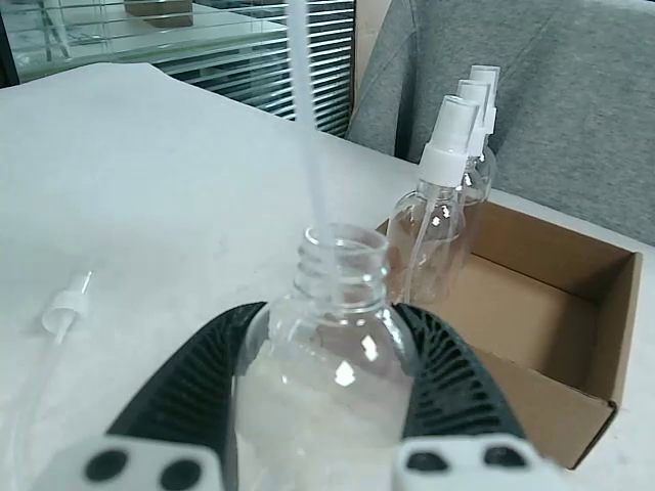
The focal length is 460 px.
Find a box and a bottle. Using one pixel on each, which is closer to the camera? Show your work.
Box: at (542, 301), depth ~ 32.4 cm
Bottle: at (329, 362), depth ~ 12.1 cm
Depths: 12.1 < 32.4
Closer to the camera: bottle
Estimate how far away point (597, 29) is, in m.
0.359
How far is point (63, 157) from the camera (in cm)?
43.2
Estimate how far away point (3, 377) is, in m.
0.242
